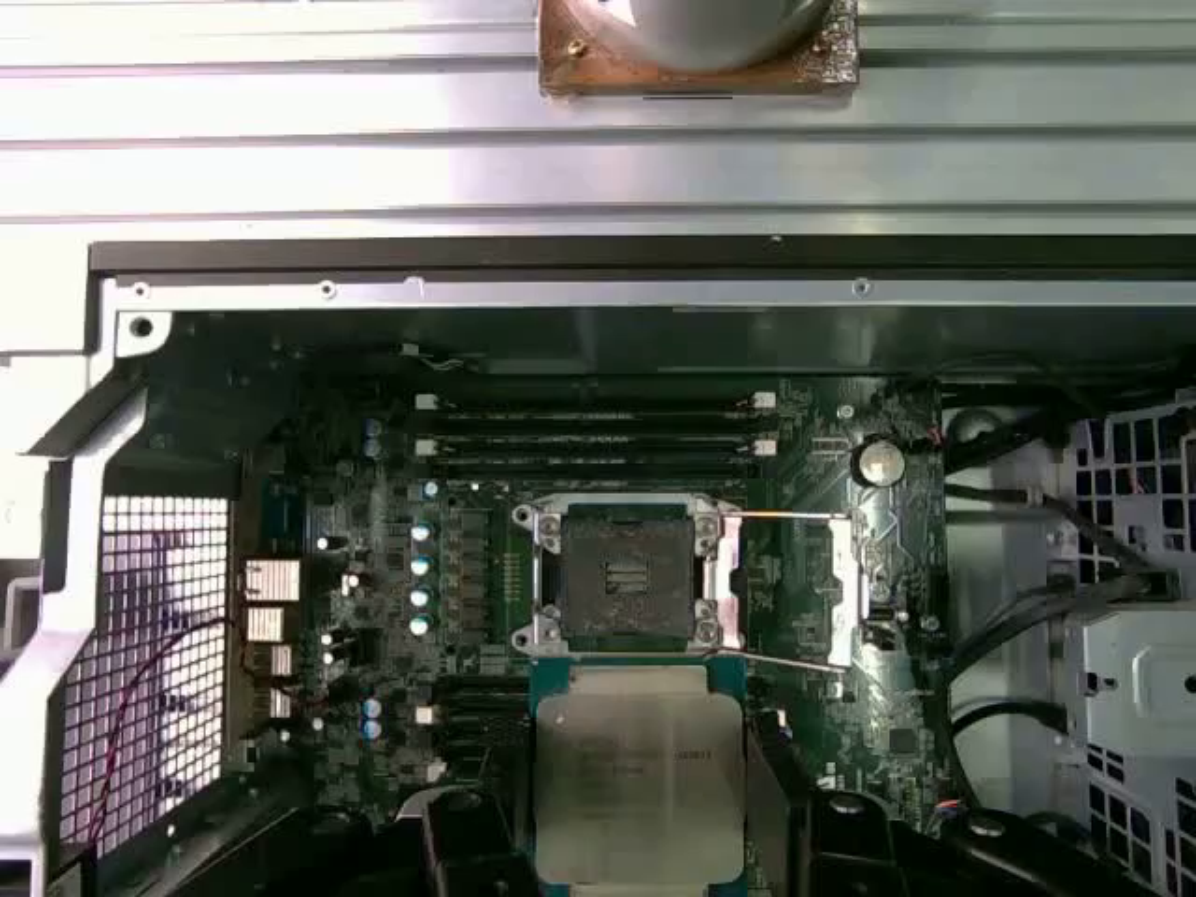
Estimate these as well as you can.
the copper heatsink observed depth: 36.2 centimeters
